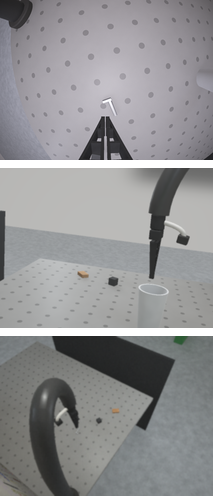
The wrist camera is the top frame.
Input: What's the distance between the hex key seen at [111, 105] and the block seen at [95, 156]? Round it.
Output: approximately 13cm
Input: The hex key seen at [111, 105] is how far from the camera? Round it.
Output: approximately 19cm
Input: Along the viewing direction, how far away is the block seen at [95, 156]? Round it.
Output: approximately 19cm
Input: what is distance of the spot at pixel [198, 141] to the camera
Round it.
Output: approximately 20cm
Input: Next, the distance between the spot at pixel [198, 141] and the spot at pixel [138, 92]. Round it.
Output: approximately 33cm
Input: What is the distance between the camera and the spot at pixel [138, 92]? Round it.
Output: approximately 19cm
